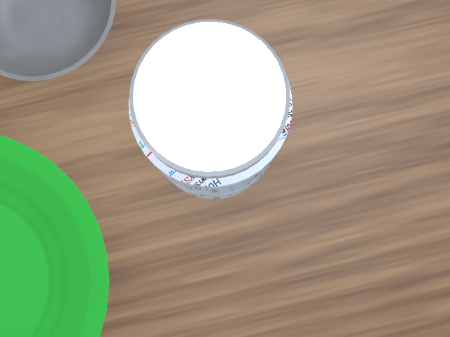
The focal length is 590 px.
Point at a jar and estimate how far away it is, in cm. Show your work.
Pixel: (210, 107)
Edge pixels: (160, 170), (260, 37)
Size in the image = √((260 - 160)² + (170 - 37)²) = 166 px
True size ≈ 7.9 cm
Depth = focal length · true size / size in the image = 590 · 7.9 / 166 = 28.1 cm
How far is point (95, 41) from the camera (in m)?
0.386
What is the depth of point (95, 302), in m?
0.370
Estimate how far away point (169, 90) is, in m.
0.267
